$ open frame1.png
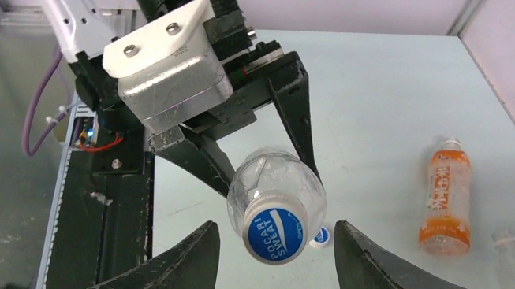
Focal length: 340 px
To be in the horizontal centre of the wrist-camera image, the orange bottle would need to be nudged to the left.
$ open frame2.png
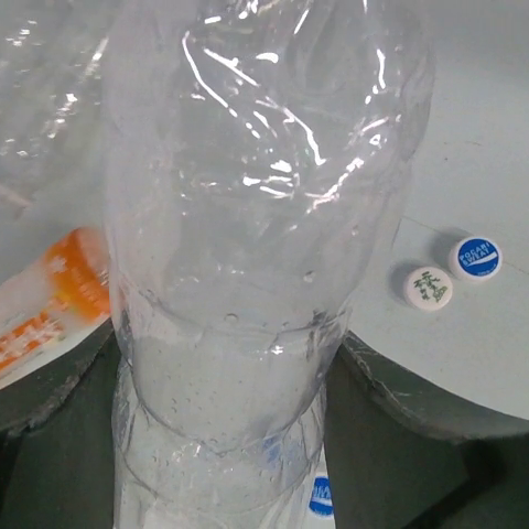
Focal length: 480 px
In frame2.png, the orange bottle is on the left.
